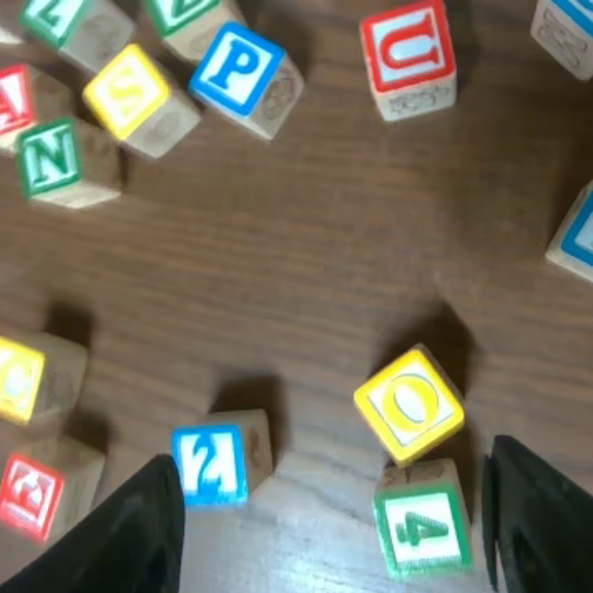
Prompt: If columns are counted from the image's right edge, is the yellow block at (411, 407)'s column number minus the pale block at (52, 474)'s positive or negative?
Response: negative

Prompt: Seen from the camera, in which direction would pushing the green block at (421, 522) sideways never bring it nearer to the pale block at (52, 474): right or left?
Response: right

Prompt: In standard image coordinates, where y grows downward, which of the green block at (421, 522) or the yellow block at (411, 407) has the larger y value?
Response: the green block

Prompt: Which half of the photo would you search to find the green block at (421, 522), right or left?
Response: right

